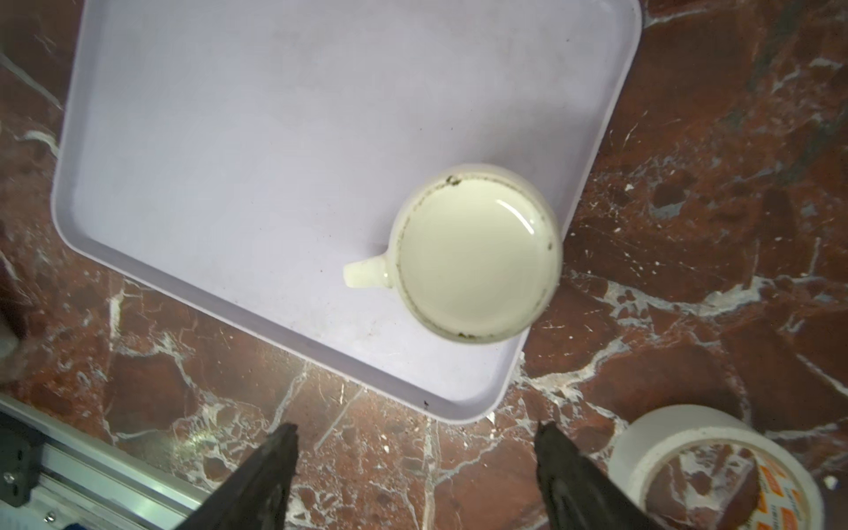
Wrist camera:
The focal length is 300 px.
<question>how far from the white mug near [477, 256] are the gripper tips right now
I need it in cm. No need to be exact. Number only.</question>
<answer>6</answer>
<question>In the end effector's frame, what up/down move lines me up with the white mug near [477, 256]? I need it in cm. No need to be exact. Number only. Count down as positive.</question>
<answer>-5</answer>
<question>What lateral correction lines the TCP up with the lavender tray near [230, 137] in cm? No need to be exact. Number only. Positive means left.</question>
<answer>+13</answer>
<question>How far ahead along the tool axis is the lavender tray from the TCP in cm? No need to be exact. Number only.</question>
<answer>18</answer>
